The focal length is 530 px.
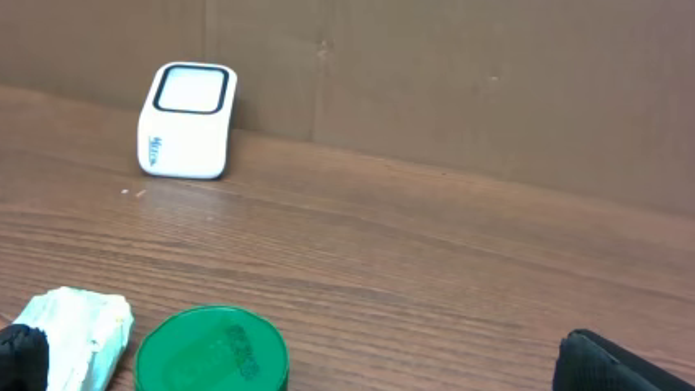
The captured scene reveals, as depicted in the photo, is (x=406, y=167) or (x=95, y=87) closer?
(x=406, y=167)

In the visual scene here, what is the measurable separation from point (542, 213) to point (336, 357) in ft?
1.01

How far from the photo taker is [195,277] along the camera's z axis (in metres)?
0.40

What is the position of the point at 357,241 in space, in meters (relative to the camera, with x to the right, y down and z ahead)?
(0.008, 0.040, 0.474)

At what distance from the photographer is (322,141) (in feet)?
2.13

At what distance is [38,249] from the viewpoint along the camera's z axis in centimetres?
40.3

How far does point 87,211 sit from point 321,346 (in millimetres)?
251

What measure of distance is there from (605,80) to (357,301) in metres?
0.35

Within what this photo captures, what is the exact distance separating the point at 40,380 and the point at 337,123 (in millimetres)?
555

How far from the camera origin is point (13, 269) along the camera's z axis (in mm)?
380

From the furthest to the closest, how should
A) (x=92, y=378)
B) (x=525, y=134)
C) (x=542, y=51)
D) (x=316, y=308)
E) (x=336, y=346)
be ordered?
(x=525, y=134) → (x=542, y=51) → (x=316, y=308) → (x=336, y=346) → (x=92, y=378)

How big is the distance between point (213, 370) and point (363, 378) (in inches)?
5.45

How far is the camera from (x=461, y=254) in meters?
0.48

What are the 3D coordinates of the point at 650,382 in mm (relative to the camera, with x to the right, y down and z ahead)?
(41, 25, 77)

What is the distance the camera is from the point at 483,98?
1.903ft

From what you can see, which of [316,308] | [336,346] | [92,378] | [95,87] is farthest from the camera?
[95,87]

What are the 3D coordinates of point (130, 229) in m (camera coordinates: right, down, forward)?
(-0.187, 0.030, 0.444)

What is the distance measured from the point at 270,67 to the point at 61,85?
12.60 inches

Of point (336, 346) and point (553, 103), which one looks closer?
point (336, 346)

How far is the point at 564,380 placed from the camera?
9.8 centimetres

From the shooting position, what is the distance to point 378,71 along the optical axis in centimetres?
59.2

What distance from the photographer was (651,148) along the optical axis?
22.27 inches

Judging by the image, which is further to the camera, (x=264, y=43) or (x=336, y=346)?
(x=264, y=43)
